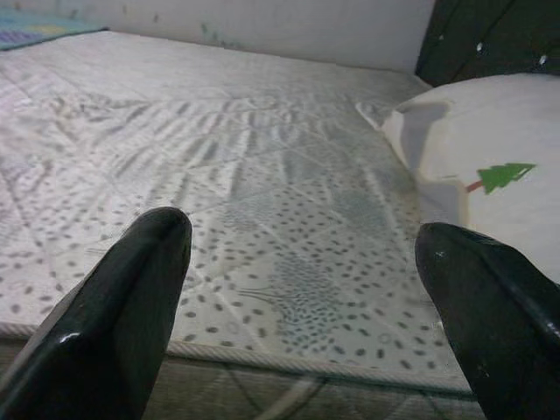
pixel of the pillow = (490, 157)
